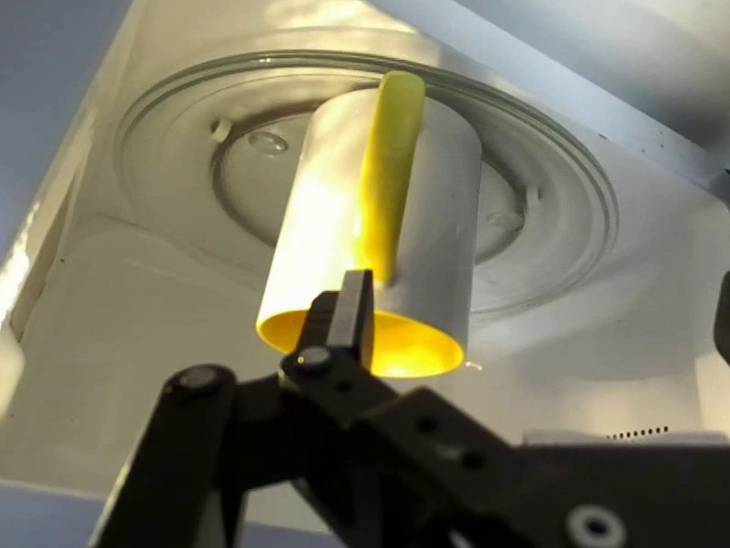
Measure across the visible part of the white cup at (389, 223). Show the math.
Physical size ~ 7.7 cm
Endpoints: (288, 197), (474, 245)
Size in pixels = sqrt((474 - 288)**2 + (245 - 197)**2) = 192 px
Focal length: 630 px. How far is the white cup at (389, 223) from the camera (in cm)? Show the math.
Depth = focal length * physical size / size in pixels = 630 * 7.7 / 192 = 25.3 cm
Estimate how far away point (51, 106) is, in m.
0.159
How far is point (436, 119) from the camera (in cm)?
25.7
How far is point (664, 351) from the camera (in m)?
0.330
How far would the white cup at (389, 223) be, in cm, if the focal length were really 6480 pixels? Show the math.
Depth = focal length * physical size / size in pixels = 6480 * 7.7 / 192 = 259.9 cm
